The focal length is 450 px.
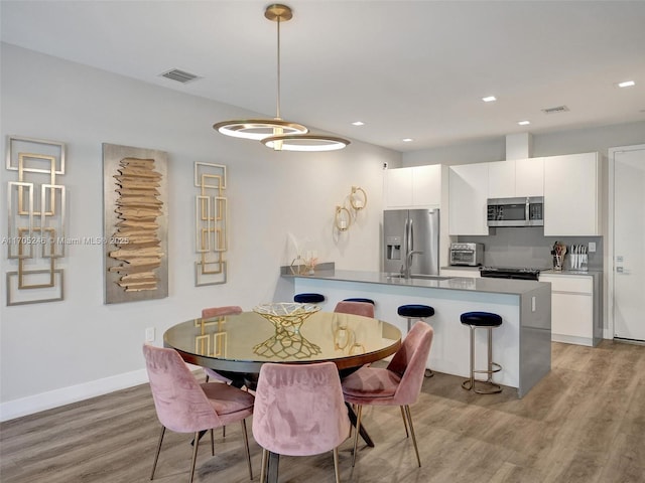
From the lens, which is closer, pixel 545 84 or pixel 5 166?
pixel 5 166

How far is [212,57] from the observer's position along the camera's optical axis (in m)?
3.53

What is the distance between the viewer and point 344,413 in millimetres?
2088

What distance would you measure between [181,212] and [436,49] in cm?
268

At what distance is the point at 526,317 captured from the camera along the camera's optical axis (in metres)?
3.81

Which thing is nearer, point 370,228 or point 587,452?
point 587,452

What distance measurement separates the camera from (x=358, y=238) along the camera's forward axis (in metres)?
6.67

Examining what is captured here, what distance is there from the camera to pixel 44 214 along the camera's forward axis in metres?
3.44

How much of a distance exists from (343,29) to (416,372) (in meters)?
2.25

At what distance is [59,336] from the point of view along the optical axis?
356cm

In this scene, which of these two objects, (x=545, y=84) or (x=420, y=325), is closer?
(x=420, y=325)

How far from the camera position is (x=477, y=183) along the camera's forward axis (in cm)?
635

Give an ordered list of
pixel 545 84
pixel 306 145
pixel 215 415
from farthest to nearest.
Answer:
1. pixel 545 84
2. pixel 306 145
3. pixel 215 415

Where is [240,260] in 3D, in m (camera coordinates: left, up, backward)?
(0.90, -0.20, -4.94)

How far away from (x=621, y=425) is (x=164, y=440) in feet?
10.3

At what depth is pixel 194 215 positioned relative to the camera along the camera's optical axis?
446cm

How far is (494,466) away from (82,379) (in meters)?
3.16

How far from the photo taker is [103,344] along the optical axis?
12.5 ft

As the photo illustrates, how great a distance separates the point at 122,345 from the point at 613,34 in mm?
4495

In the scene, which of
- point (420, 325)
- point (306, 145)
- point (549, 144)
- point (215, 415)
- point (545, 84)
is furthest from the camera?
point (549, 144)

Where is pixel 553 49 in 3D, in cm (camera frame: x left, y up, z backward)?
(-171, 142, -336)

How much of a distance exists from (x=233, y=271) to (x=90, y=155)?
1.80m

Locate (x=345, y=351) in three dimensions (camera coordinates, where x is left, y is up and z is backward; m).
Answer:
(-0.11, -0.56, -2.29)
